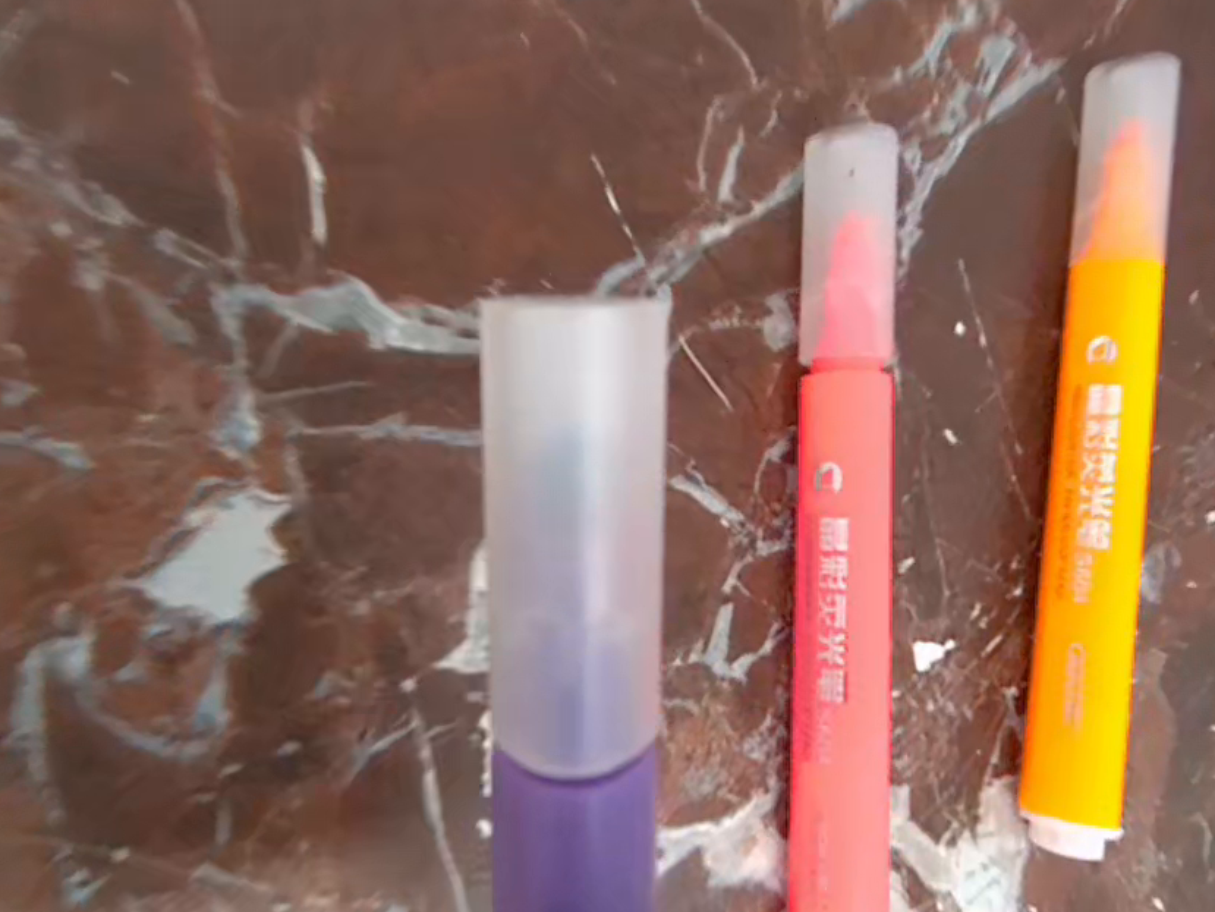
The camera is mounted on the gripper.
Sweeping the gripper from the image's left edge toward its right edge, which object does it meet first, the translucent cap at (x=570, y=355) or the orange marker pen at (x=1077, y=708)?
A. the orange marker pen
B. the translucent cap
B
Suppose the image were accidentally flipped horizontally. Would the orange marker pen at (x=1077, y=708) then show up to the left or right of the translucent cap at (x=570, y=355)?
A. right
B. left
B
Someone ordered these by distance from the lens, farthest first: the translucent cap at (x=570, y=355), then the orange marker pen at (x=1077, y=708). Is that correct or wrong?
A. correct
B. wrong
B
